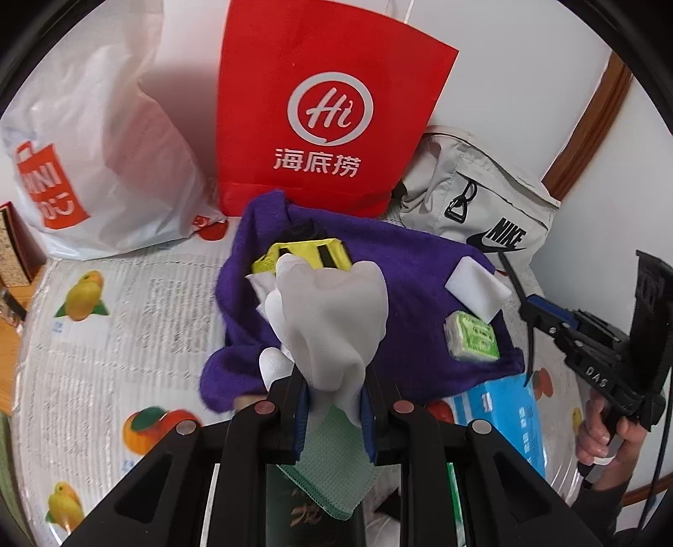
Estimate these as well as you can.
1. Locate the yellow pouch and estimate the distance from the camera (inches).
(313, 253), 11.0 inches
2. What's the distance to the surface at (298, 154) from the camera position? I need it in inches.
9.8
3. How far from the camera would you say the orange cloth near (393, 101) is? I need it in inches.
no orange cloth visible
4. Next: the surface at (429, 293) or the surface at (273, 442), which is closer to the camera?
surface at (273, 442)
